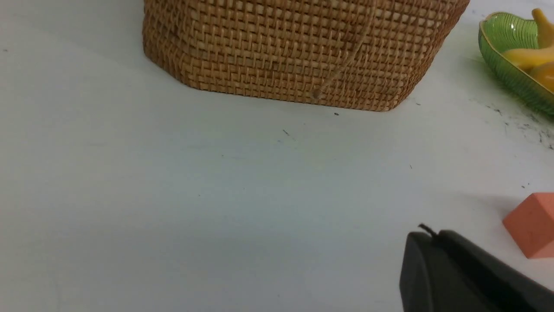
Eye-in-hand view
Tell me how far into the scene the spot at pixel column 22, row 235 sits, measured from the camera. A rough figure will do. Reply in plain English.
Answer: From the lens, the spot at pixel column 22, row 235 is about 0.20 m away.
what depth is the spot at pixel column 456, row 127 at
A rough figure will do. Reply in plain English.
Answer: The spot at pixel column 456, row 127 sits 0.41 m from the camera.
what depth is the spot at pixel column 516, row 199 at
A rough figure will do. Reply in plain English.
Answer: The range from the camera to the spot at pixel column 516, row 199 is 0.35 m.
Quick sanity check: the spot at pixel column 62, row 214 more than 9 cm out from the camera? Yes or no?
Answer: yes
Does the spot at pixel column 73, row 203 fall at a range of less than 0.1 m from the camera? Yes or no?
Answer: no
